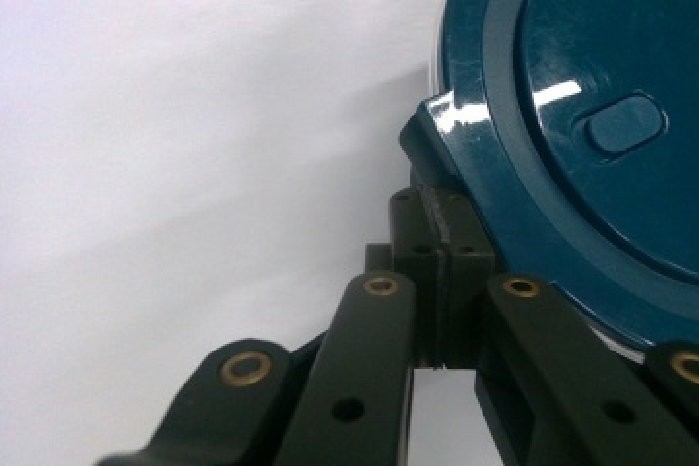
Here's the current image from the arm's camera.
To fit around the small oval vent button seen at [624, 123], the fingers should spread 1.2 centimeters.
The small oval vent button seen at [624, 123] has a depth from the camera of 10.3 centimeters.
